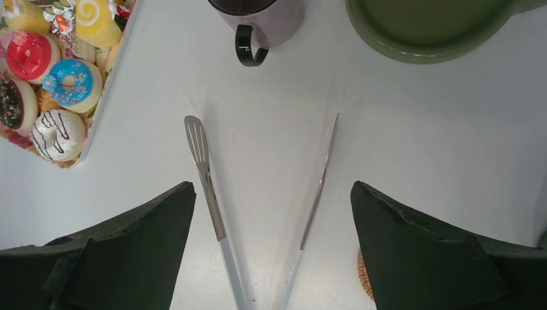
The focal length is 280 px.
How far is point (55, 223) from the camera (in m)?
0.389
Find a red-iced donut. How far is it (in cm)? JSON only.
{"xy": [28, 55], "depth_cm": 36.6}
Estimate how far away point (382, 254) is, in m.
0.107
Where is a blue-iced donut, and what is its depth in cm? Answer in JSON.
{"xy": [68, 74], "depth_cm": 34.7}
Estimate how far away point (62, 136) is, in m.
0.349
